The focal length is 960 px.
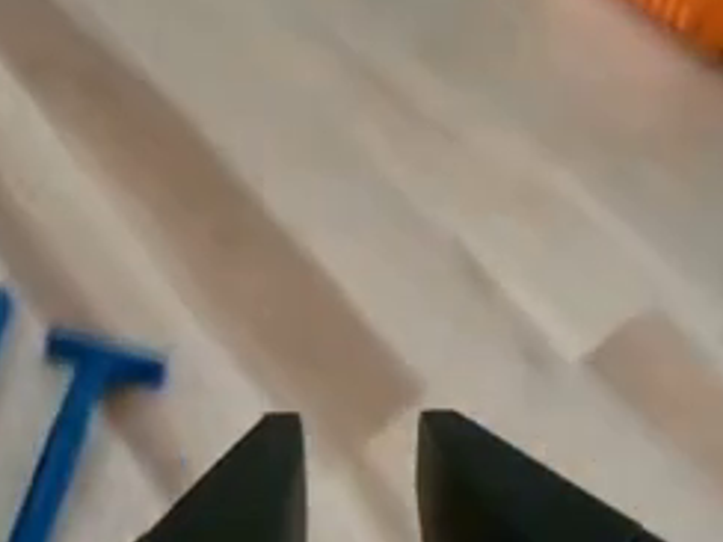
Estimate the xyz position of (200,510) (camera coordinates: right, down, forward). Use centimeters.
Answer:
(-1.3, 2.0, 7.7)

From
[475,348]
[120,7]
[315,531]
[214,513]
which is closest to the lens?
[214,513]

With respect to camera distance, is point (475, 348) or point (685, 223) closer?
point (475, 348)

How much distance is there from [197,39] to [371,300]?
13.8 centimetres

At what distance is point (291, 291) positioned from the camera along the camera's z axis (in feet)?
1.059

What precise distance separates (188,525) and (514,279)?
0.265 metres

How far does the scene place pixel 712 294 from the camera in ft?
1.086

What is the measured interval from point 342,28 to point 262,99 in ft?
0.161

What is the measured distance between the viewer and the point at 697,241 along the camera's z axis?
343 mm

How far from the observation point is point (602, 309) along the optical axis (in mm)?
326

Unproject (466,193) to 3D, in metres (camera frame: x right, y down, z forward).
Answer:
(0.037, -0.028, 0.349)

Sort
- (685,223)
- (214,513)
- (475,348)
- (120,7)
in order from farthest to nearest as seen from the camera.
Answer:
(120,7)
(685,223)
(475,348)
(214,513)

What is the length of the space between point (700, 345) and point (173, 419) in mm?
172

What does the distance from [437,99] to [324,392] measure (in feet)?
0.431

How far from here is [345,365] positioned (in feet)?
1.013

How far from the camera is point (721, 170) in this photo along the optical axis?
360 mm

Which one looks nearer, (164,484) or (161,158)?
(164,484)

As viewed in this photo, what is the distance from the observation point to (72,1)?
15.39 inches

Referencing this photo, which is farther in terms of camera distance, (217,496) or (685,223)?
(685,223)

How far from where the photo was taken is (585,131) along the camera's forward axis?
14.43 inches

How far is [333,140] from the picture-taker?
358mm

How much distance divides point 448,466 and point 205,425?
0.215 metres

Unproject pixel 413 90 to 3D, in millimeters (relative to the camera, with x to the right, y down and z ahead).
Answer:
(19, -70, 374)
